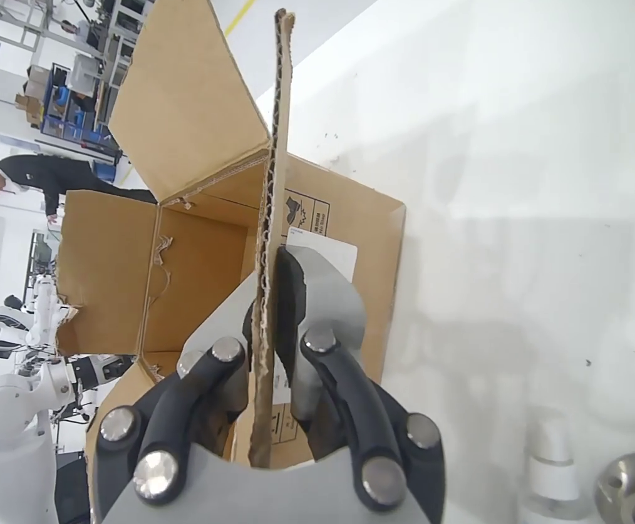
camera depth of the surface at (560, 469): 174 mm
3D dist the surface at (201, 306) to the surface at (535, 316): 414 mm
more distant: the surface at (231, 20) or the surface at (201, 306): The surface at (231, 20)
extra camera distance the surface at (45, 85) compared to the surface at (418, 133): 3852 mm
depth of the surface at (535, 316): 217 mm
